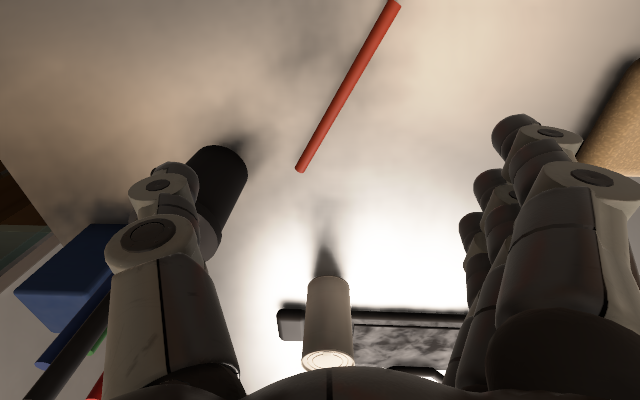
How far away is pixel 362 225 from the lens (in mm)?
409

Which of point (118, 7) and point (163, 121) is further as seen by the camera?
point (163, 121)

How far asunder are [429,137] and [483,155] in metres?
0.07

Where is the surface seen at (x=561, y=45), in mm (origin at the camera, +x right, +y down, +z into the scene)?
(241, -154, 271)

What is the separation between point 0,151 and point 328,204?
0.44m

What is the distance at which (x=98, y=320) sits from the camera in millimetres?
164

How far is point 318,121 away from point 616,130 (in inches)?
12.45

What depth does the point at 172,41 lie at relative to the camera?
280 millimetres

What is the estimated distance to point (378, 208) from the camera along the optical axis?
390 millimetres

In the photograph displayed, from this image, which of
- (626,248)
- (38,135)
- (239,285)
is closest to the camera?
(626,248)

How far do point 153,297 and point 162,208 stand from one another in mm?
49

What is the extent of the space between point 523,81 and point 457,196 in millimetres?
151

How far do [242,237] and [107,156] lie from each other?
20.9 centimetres

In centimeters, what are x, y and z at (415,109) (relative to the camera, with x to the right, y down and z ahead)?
(10.9, -10.3, 31.0)

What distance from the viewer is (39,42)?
28.5cm

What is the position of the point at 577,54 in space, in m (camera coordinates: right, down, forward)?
(0.260, -0.147, 0.274)

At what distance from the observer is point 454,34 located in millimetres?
268

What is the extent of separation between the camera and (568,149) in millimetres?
103

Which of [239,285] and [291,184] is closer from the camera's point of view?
[291,184]

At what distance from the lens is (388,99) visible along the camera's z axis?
1.002ft

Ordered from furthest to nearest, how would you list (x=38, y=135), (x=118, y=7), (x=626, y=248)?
(x=38, y=135)
(x=118, y=7)
(x=626, y=248)

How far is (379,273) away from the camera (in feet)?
1.53
